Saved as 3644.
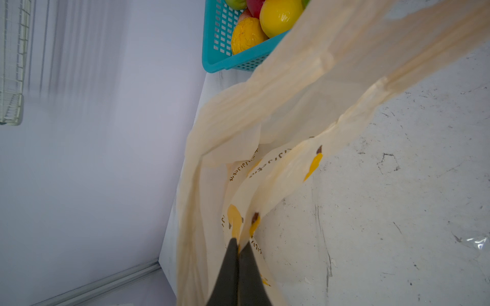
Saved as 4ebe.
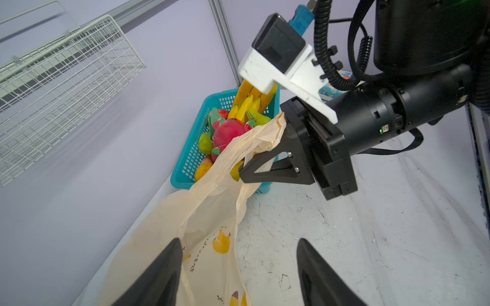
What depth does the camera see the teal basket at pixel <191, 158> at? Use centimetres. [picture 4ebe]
It's about 48.1 cm away.
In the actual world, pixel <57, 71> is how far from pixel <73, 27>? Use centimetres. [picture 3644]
Somewhere around 7.8 cm.
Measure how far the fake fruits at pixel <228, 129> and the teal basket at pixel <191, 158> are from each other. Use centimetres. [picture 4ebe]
16.1 cm or so.
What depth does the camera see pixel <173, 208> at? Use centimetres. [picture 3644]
56.0 cm from the camera.
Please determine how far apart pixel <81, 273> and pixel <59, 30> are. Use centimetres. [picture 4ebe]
It comes to 53.2 cm.
